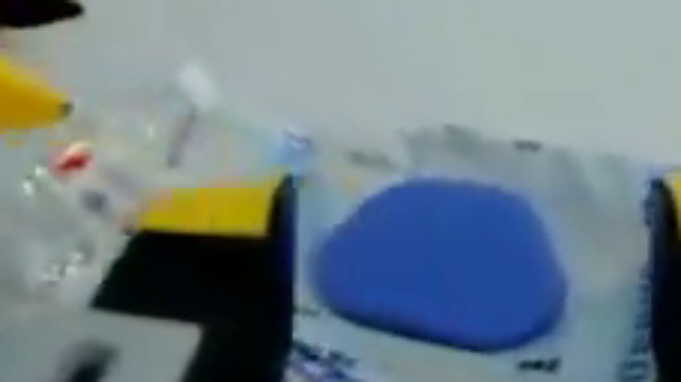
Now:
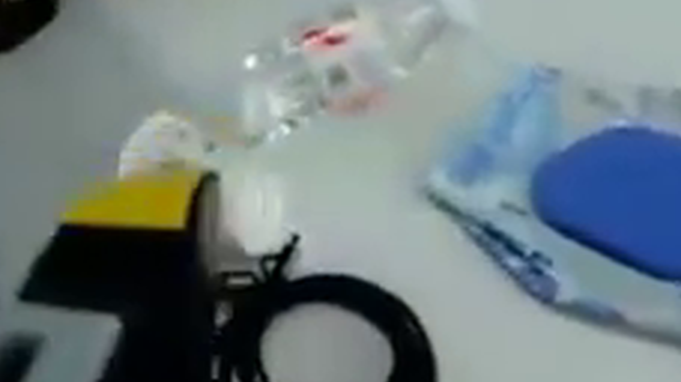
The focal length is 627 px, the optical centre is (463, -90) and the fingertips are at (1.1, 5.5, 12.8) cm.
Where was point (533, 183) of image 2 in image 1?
[314, 273]
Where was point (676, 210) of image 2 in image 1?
[483, 267]
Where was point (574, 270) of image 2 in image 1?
[382, 364]
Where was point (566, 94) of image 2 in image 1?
[327, 162]
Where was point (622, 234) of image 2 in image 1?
[430, 310]
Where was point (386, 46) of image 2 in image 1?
[130, 154]
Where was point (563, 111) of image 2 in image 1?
[329, 183]
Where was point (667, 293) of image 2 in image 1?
[496, 367]
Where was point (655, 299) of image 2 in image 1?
[483, 377]
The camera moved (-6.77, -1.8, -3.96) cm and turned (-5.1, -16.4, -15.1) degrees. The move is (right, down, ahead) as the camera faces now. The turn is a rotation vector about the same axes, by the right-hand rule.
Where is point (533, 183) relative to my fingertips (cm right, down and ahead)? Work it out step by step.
Same point in image 1: (314, 273)
Lens distortion: too large to triangulate
Depth ≈ 29.9 cm
Right of the camera ≈ 3.6 cm
Down from the camera ≈ 14.1 cm
Offset = (right, down, depth) - fingertips = (3.6, 14.1, 29.9) - (1.1, 5.5, 12.8) = (2.5, 8.6, 17.1) cm
Would the fingertips close on that exact spot? no
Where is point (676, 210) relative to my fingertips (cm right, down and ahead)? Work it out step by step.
Same point in image 1: (483, 267)
Lens distortion: too large to triangulate
Depth ≈ 26.2 cm
Right of the camera ≈ 10.2 cm
Down from the camera ≈ 14.3 cm
Offset = (right, down, depth) - fingertips = (10.2, 14.3, 26.2) - (1.1, 5.5, 12.8) = (9.1, 8.8, 13.4) cm
Would the fingertips close on that exact spot? no
